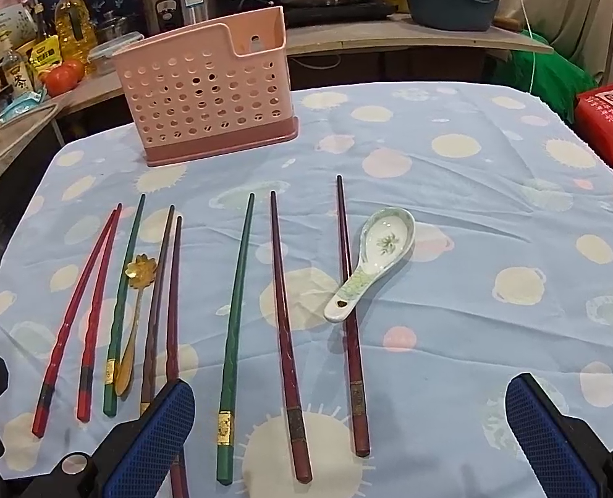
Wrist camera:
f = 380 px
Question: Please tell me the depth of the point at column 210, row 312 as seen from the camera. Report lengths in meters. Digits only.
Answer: 0.253

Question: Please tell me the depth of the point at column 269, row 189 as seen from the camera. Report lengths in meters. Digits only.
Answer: 0.349

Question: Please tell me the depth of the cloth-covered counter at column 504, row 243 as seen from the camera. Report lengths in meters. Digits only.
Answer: 0.260

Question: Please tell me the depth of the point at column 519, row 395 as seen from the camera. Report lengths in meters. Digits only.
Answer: 0.093

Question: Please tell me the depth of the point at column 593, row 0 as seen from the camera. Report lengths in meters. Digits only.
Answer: 0.820

